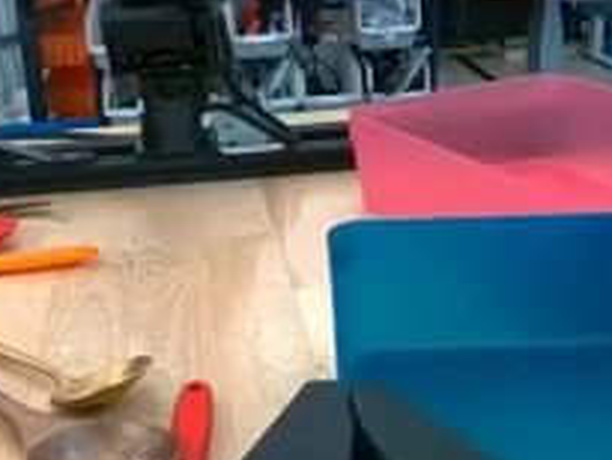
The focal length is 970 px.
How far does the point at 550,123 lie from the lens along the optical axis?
745mm

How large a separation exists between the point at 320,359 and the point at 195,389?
2.73 inches

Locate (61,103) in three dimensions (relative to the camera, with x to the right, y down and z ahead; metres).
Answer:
(-0.683, -0.352, 2.661)

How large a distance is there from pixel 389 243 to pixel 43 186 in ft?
1.175

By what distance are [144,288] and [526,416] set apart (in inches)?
9.53

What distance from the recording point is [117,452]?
0.380 meters

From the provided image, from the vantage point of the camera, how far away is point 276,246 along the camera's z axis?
0.619 metres

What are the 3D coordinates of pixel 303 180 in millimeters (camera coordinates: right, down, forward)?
(-3, -37, 738)

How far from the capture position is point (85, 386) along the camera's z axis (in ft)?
1.424

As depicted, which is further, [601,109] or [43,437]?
[601,109]

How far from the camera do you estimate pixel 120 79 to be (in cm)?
72.8

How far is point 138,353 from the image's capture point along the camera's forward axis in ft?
1.610

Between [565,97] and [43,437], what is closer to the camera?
[43,437]

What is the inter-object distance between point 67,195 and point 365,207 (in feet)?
0.749

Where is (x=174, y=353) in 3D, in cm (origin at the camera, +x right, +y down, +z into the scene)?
(-6.8, 6.4, 49.0)

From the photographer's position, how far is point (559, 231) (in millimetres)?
465

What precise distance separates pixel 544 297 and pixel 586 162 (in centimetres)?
28.4

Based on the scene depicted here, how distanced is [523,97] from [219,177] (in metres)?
0.238

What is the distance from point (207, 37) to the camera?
0.704 meters

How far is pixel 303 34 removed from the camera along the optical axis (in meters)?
2.408
